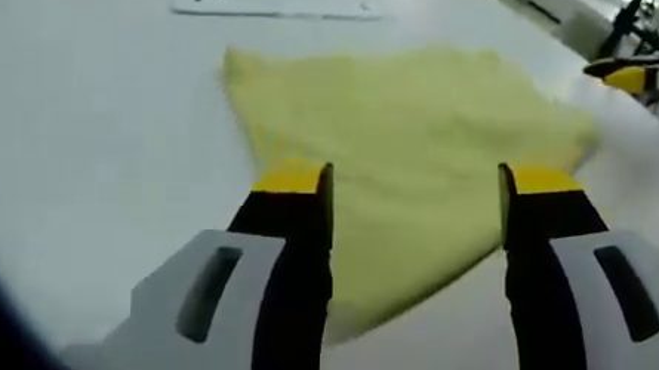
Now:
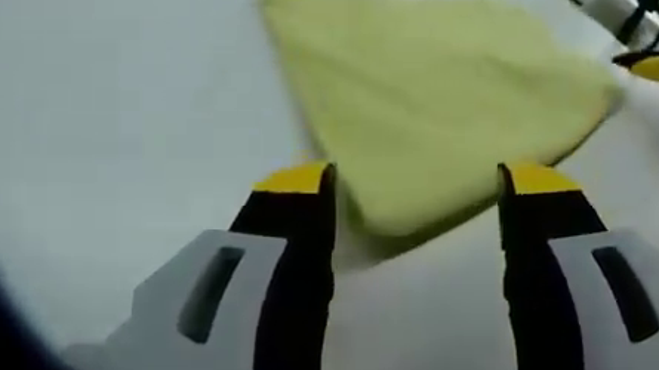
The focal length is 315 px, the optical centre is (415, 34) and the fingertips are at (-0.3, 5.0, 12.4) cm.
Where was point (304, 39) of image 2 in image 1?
[269, 117]
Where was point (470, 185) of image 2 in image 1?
[442, 262]
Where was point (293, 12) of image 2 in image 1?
[258, 84]
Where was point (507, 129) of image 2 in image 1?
[479, 198]
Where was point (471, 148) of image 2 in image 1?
[443, 224]
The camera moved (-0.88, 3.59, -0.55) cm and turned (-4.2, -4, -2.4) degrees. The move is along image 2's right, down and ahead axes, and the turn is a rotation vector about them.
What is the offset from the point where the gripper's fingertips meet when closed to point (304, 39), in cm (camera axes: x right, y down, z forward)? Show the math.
In image 1: (269, 117)
Lens distortion: too large to triangulate
Estimated depth ≈ 21.1 cm
Right of the camera ≈ -7.8 cm
Down from the camera ≈ 0.4 cm
Offset = (right, down, depth) - fingertips = (-7.8, 0.4, 21.1) - (-0.3, 5.0, 12.4) = (-7.5, -4.6, 8.7) cm
Would closing now pinch that exact spot? no
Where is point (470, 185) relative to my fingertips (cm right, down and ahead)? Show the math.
In image 1: (442, 262)
Lens distortion: too large to triangulate
Estimated depth ≈ 15.5 cm
Right of the camera ≈ 3.0 cm
Down from the camera ≈ 8.2 cm
Offset = (right, down, depth) - fingertips = (3.0, 8.2, 15.5) - (-0.3, 5.0, 12.4) = (3.3, 3.2, 3.1) cm
Would closing now pinch that exact spot? no
